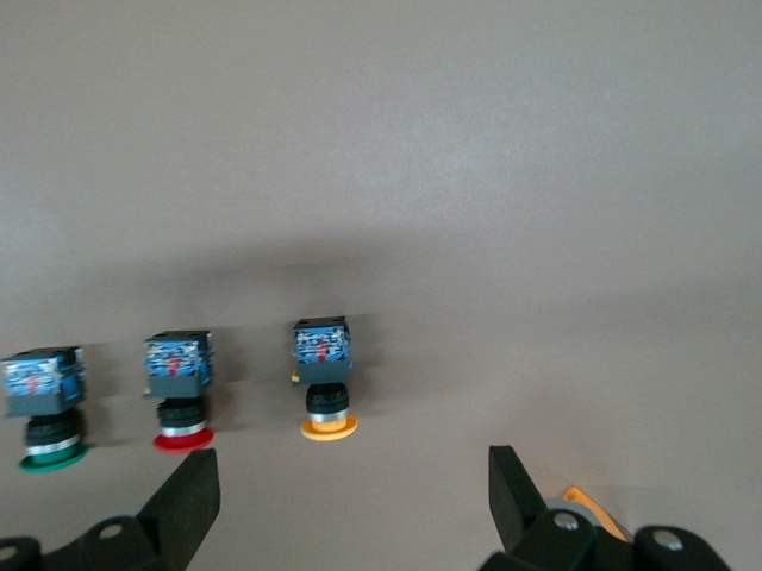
(1) Loading items starting from the right side of the image, is the red button at (179, 393) loaded after or before the yellow button at (325, 381)?
Solution: after
(2) After rotating this photo by 360 degrees, is the yellow button at (325, 381) to the left or right of the red button at (179, 393)?
Solution: right
